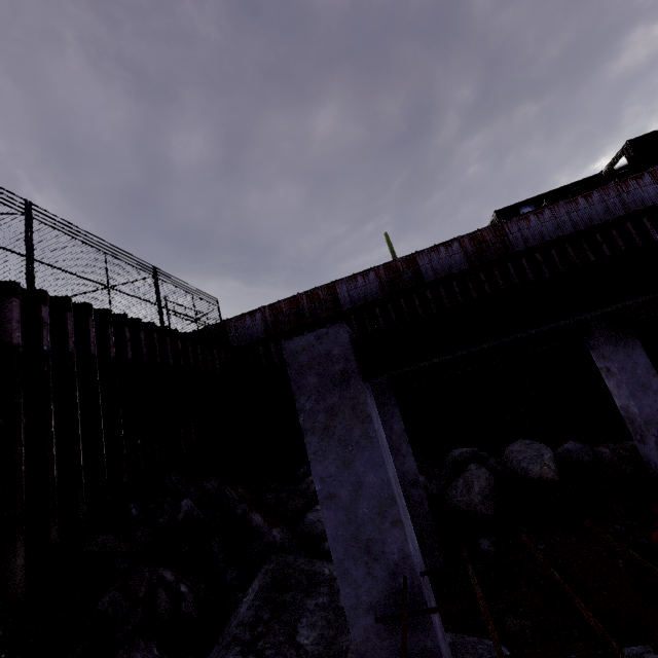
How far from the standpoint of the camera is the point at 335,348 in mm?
2863

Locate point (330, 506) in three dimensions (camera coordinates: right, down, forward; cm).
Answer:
(1, 141, 261)

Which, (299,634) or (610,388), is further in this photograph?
(610,388)

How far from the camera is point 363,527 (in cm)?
253

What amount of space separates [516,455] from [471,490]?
4.83 ft

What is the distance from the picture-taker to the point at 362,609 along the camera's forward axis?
242 centimetres

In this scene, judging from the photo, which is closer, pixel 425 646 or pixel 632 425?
pixel 425 646

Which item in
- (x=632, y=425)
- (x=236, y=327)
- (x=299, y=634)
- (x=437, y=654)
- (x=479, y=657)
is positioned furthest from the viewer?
(x=236, y=327)

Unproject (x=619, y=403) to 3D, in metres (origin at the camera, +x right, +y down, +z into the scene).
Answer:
(6.06, 1.56, 6.87)

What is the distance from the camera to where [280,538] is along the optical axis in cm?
690

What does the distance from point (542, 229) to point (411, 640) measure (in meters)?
16.2

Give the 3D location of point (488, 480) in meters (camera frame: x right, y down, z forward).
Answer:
(3.62, 3.44, 7.45)

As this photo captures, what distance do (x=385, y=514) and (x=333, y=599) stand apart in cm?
425

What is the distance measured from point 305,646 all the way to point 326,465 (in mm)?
3880

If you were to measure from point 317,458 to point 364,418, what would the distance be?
1.67 ft

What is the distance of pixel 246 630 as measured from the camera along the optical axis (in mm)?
4684

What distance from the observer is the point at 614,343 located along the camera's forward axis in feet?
21.9

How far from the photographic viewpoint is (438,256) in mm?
15125

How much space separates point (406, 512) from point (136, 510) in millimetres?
6360

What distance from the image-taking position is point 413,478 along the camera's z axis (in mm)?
7047

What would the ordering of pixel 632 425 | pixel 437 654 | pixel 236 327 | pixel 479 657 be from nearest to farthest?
pixel 437 654 < pixel 479 657 < pixel 632 425 < pixel 236 327

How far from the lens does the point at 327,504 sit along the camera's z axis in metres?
2.62

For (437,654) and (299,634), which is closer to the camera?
(437,654)
